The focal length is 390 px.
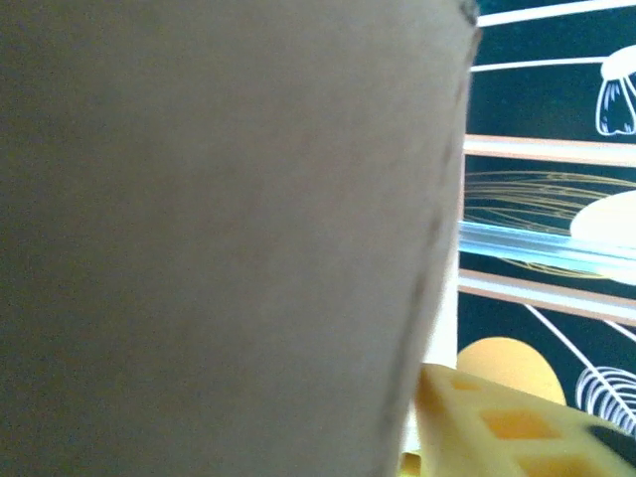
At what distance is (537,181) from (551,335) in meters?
0.268

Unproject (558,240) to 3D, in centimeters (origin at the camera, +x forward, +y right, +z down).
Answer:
(66.0, 41.1, 0.0)

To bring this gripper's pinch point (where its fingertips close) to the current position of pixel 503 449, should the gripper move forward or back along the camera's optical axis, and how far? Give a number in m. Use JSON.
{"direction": "back", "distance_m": 0.035}

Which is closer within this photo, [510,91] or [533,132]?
[510,91]

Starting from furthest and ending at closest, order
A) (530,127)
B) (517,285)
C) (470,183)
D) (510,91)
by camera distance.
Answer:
(517,285), (470,183), (530,127), (510,91)

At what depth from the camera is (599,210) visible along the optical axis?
21.97 inches

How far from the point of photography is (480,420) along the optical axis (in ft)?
0.226

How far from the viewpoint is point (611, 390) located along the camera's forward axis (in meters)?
0.586

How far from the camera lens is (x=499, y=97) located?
42.7 cm

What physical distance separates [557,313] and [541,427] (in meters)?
0.692

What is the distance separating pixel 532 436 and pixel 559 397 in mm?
668

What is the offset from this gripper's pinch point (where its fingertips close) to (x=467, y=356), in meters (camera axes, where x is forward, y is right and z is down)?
(0.570, 0.256, 0.162)

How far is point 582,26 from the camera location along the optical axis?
330mm

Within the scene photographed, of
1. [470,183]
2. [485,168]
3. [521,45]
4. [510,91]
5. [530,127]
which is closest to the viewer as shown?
[521,45]

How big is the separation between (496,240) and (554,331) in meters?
0.174

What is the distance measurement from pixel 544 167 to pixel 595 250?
235 millimetres

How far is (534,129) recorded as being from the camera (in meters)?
0.454

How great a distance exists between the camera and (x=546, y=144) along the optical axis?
1.543 feet

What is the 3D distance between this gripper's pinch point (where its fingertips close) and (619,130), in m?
0.483

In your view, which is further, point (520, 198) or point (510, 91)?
point (520, 198)

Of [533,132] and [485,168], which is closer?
[533,132]

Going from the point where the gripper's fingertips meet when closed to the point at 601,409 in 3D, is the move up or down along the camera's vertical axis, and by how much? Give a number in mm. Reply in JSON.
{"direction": "down", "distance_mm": 218}

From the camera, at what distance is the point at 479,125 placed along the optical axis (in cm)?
47.6

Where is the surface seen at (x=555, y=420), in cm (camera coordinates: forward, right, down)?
(6.6, 4.1, 3.1)

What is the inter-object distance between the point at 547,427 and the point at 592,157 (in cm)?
51.6

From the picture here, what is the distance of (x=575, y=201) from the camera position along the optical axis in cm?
55.6

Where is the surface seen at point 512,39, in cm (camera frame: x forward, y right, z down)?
(35.9, 18.1, -18.6)
